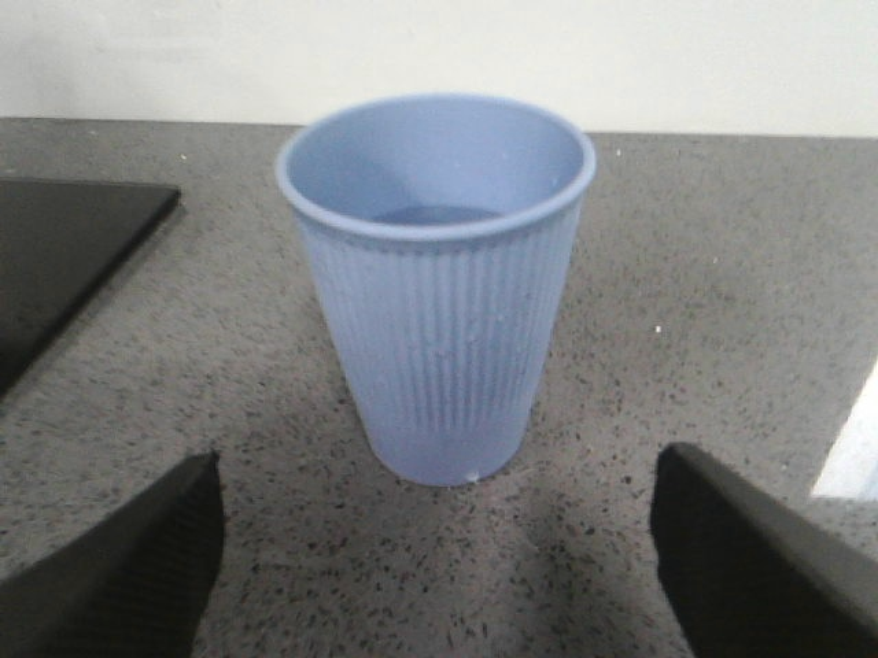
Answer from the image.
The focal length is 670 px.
Can the hand, opened 50 millimetres, get around the ribbed light blue cup? No.
Guess the length of the ribbed light blue cup. 109 millimetres.
